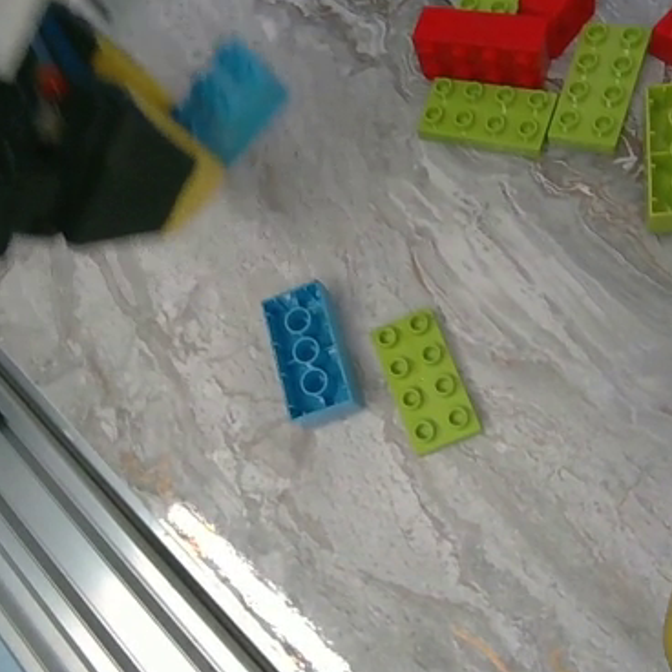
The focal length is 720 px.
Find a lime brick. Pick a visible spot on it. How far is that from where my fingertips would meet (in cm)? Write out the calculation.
Where the fingertips would meet: at (317, 612), depth ~ 9.3 cm
Lime brick: at (435, 404), depth ~ 32.3 cm
Ahead = object depth - fingertip depth = 32.3 - 9.3 = 23.0 cm
Right of the fingertips ~ 5.6 cm
Down from the fingertips ~ -0.7 cm
Distance = sqrt(ahead**2 + right**2 + down**2) = sqrt(23.0**2 + 5.6**2 + (-0.7)**2) = 23.7 cm
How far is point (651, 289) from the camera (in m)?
0.314
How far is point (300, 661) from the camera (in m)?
0.321
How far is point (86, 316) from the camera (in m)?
0.415
